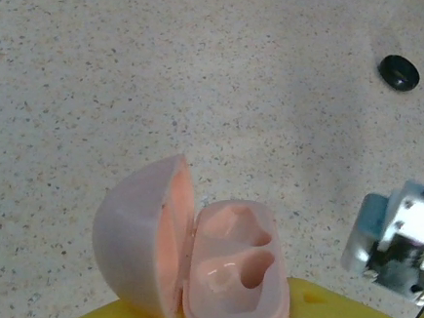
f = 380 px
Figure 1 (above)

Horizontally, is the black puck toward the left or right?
right
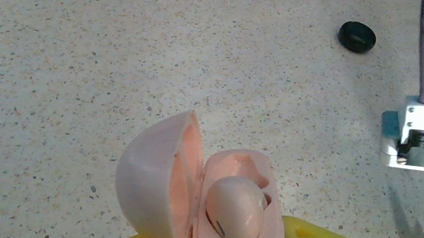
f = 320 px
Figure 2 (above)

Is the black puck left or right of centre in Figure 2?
right
